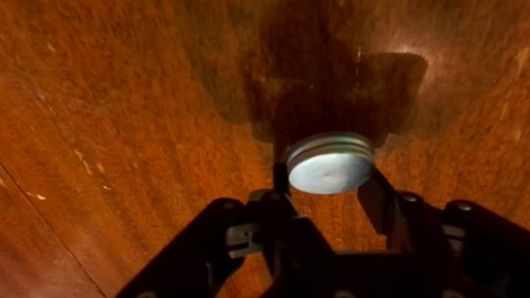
how wide the cap seen at column 331, row 171 is? -> roughly 4.0 cm
camera to the cap seen at column 331, row 171 distance pls -> roughly 14.4 cm
What's the range from the camera to the glossy wooden table seen at column 124, row 124? -> roughly 16.7 cm
What's the straight distance from the glossy wooden table seen at column 124, row 124 over to the cap seen at column 331, row 171? -> roughly 11.4 cm
